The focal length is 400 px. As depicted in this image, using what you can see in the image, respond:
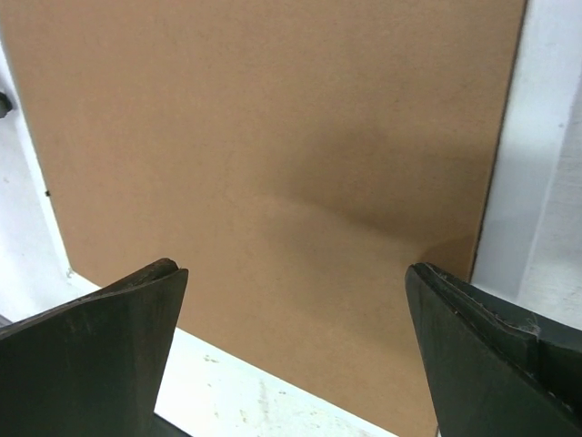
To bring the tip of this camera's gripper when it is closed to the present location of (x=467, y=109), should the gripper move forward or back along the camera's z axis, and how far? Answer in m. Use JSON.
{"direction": "back", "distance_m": 0.024}

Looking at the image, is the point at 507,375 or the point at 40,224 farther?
the point at 40,224

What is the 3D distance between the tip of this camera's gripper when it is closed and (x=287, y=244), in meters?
0.040

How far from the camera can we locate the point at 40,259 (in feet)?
1.418

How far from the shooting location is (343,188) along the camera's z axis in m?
0.162

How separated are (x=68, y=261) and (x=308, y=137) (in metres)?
0.274

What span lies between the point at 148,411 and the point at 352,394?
122 millimetres

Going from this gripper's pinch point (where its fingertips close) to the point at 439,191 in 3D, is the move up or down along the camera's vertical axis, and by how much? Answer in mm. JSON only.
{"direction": "up", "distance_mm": 28}

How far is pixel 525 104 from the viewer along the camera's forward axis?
11.9cm

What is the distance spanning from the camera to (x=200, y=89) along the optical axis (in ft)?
0.599

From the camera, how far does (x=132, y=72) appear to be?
203mm

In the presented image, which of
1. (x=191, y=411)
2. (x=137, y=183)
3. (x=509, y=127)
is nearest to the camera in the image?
(x=509, y=127)

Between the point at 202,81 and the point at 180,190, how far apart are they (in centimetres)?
6.4

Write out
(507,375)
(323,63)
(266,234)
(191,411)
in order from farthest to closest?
1. (191,411)
2. (266,234)
3. (323,63)
4. (507,375)

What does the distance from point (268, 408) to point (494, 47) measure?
0.286m

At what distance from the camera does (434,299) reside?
11.8cm

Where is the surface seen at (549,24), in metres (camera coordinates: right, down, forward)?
(0.073, -0.055, 0.108)

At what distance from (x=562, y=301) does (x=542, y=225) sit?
35mm

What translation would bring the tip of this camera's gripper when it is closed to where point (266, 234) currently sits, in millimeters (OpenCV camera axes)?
(-13, -10, 45)

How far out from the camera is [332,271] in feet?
0.596

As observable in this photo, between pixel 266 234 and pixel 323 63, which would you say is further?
pixel 266 234

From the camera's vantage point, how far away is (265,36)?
0.154 metres

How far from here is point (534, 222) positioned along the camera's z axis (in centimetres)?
13.4

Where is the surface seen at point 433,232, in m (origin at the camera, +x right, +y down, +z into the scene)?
(0.054, 0.005, 0.149)

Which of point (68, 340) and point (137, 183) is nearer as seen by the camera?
point (68, 340)

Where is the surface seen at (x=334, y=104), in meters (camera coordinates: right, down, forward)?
(0.016, -0.043, 0.149)

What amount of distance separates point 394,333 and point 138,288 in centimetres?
11.5
